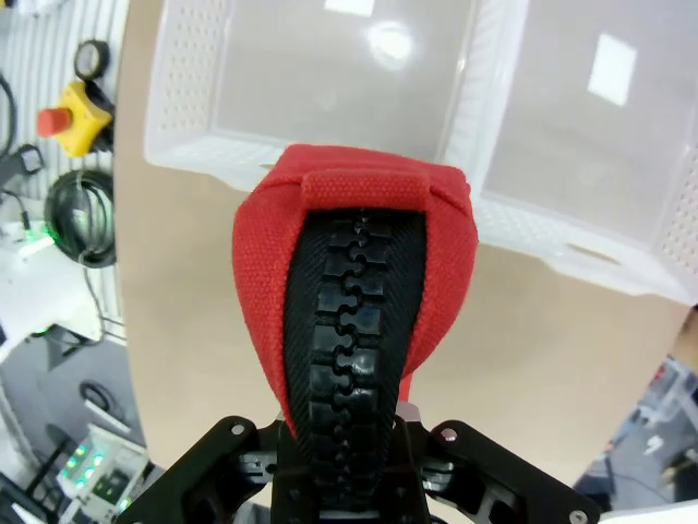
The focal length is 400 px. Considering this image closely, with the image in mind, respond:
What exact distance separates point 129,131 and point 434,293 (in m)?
0.344

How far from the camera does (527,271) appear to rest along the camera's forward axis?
0.310 metres

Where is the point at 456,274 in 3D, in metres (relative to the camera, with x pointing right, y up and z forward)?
(0.024, -0.001, 0.086)

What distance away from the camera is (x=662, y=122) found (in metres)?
0.235

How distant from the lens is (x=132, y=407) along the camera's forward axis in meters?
1.904

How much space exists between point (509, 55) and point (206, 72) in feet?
0.712

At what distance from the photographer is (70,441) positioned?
228.1 cm

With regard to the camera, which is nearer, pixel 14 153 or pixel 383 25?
pixel 383 25

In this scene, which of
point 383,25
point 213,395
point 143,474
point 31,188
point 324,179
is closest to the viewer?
point 324,179

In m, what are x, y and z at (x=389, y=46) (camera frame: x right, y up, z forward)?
(0.029, 0.161, 0.255)

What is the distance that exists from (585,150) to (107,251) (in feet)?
1.920

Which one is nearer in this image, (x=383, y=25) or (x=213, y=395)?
(x=383, y=25)

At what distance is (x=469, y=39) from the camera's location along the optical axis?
24.3cm

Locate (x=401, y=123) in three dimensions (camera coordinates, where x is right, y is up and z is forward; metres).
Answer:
(0.039, 0.107, 0.277)

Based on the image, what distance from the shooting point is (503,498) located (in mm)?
81

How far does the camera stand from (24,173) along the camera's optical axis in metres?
0.453

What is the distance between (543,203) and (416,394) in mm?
219

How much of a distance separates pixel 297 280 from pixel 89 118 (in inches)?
19.01

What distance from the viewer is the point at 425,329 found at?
0.081 m

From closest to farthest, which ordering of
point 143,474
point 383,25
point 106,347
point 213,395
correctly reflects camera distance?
point 383,25 < point 213,395 < point 106,347 < point 143,474

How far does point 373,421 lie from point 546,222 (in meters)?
0.254

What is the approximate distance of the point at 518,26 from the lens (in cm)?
17.7
